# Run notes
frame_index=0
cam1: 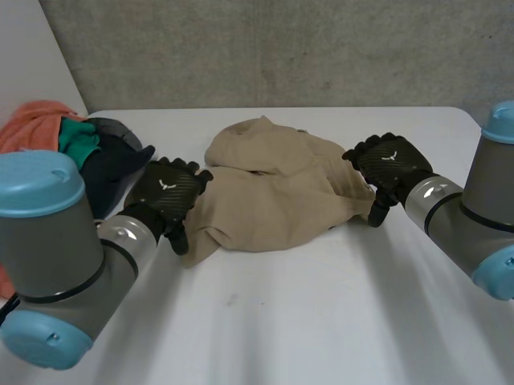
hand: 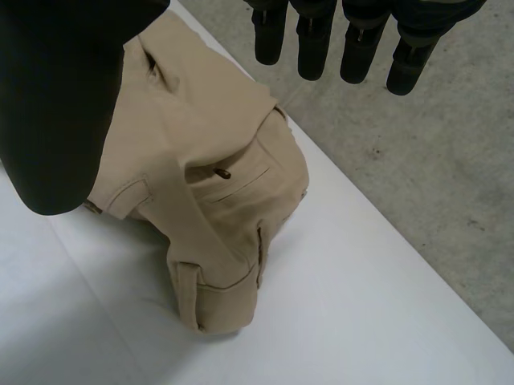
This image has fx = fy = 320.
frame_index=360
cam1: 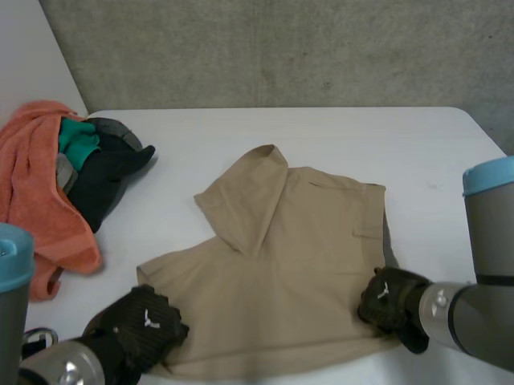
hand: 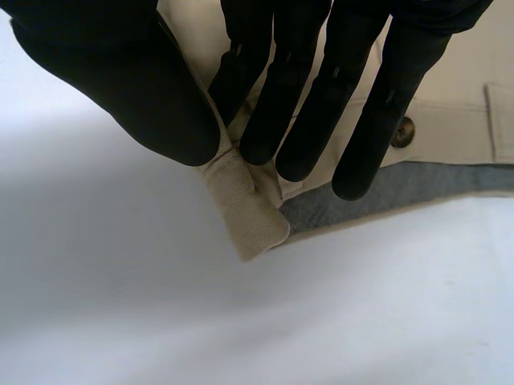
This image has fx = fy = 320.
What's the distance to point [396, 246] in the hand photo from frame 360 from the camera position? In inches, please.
approx. 7.8 in
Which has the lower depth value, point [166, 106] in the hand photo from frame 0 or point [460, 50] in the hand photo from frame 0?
point [166, 106] in the hand photo from frame 0
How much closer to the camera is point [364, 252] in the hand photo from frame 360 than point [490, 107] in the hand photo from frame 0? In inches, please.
12.4 in
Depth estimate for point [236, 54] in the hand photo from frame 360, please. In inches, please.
approx. 5.3 in
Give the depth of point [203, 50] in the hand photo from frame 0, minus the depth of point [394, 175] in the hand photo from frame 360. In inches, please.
7.0 in
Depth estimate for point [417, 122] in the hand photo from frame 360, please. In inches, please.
approx. 7.6 in
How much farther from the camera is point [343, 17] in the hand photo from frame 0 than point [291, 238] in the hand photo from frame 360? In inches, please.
16.4 in
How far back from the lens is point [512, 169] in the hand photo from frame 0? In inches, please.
approx. 20.0 in
